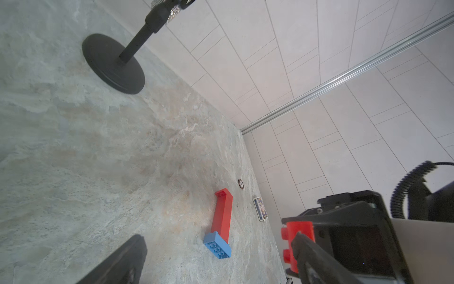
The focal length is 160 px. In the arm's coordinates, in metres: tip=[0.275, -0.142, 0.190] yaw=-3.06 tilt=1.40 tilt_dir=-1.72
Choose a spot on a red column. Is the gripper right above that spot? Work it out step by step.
Red column: pixel (222, 214)
Where the gripper would land: (84, 277)
Error right in the image ≈ 0.213 m
Error up in the image ≈ 0.139 m
Image right, in the arm's axes = (cos(yaw), sin(yaw)) = (cos(-3.06), sin(-3.06)) = (-0.997, -0.082)
Image up, in the arm's axes = (-sin(yaw), cos(yaw)) = (0.082, -0.997)
Move = error right × image right + error up × image up = 0.213 × (-0.997, -0.082) + 0.139 × (0.082, -0.997) = (-0.201, -0.156) m
Goal = tip + move = (0.275, -0.142) + (-0.201, -0.156) = (0.074, -0.298) m
Distance to move = √((-0.201)² + (-0.156)²) = 0.254 m
Lined up (within 0.02 m)? 0.254 ≥ 0.02, so no
